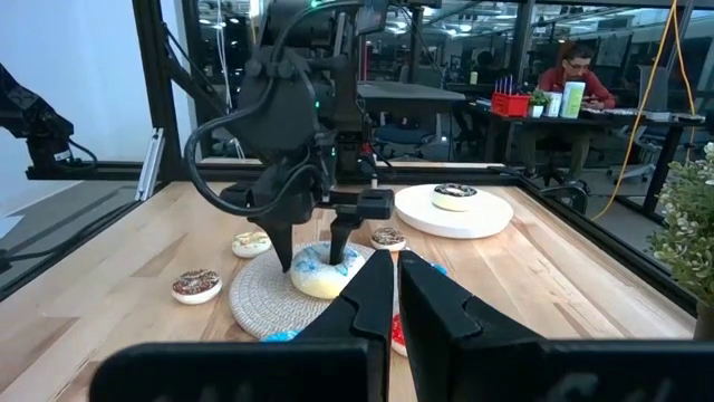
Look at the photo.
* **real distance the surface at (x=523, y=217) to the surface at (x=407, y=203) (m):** 0.20
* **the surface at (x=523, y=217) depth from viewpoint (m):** 0.62
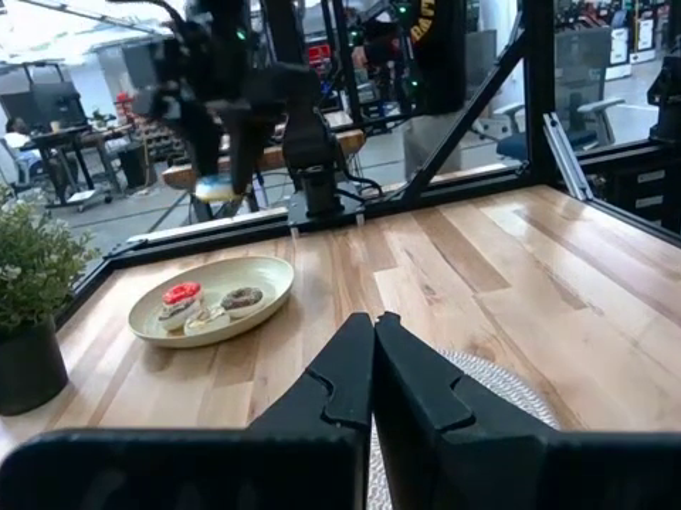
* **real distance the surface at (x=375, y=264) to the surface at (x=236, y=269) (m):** 0.20
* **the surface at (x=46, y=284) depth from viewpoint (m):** 0.40
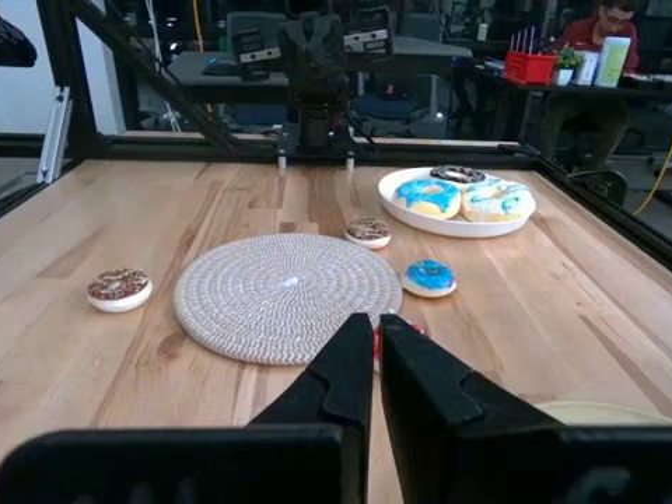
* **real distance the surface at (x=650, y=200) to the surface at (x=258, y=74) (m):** 3.26
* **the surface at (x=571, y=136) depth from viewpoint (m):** 2.72
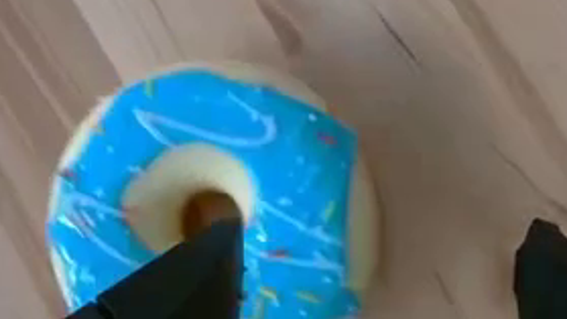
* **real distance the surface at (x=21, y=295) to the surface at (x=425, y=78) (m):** 0.13
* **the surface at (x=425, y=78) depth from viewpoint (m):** 0.18
